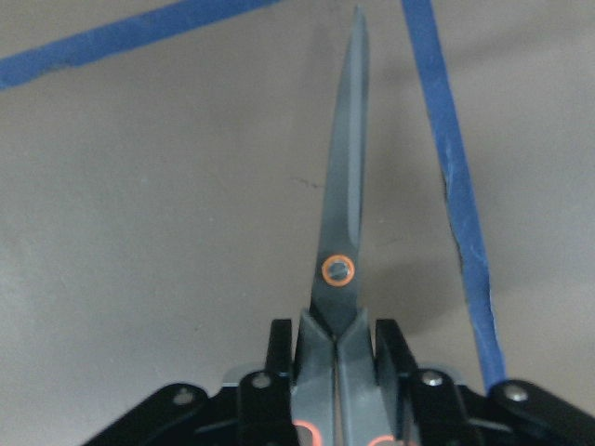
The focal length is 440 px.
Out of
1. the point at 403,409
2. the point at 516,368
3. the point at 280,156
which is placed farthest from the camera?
the point at 516,368

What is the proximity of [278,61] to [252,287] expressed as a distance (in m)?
0.086

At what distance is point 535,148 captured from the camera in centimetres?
16.1

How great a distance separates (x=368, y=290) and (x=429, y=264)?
2.6cm

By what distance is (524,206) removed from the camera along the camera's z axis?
0.546 ft

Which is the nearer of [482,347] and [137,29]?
[137,29]

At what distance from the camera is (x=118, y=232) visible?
0.168 meters

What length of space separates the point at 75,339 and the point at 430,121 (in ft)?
0.542

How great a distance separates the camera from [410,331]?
17.8 cm

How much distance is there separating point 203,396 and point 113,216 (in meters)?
0.092

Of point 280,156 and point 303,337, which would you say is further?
point 280,156

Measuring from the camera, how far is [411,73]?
0.155 metres

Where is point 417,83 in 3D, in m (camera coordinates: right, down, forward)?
(0.040, -0.050, 0.156)

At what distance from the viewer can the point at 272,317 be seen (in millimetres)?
176

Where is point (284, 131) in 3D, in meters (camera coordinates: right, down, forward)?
(-0.008, -0.033, 0.160)

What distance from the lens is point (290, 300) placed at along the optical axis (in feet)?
0.573

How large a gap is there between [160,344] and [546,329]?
15.9 cm

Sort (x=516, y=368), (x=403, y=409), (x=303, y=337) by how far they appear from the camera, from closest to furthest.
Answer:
(x=403, y=409), (x=303, y=337), (x=516, y=368)

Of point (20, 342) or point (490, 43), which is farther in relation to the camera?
point (20, 342)

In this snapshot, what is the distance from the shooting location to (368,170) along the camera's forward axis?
163 millimetres

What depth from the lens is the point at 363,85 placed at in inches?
5.87

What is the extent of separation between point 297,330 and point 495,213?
0.090m

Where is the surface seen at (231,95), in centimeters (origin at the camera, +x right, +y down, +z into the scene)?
(-2.6, -4.6, 15.7)
